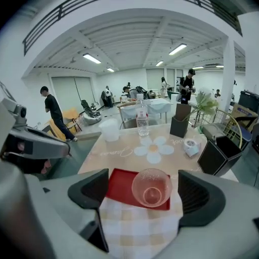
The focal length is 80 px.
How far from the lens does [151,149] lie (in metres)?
0.33

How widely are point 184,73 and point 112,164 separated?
664.7 cm

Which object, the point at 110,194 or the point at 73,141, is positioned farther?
the point at 73,141

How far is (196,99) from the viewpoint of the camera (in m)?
0.27

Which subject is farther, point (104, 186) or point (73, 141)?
point (73, 141)

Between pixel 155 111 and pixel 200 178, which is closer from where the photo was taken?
pixel 200 178

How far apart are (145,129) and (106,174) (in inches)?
13.82

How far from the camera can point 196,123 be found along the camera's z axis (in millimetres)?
1335

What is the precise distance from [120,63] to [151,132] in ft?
15.93

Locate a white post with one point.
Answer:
(227, 70)

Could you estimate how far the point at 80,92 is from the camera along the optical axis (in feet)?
12.16

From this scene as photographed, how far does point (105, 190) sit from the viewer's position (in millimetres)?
71

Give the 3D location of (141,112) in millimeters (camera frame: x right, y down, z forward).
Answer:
(57, -80, 353)

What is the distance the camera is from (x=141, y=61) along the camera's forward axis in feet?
11.11

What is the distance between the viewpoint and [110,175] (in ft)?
0.80

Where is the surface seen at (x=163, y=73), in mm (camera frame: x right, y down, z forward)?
(2171, -3842, 4185)

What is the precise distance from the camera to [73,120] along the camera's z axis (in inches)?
107.42

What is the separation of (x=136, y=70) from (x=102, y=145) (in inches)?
214.93
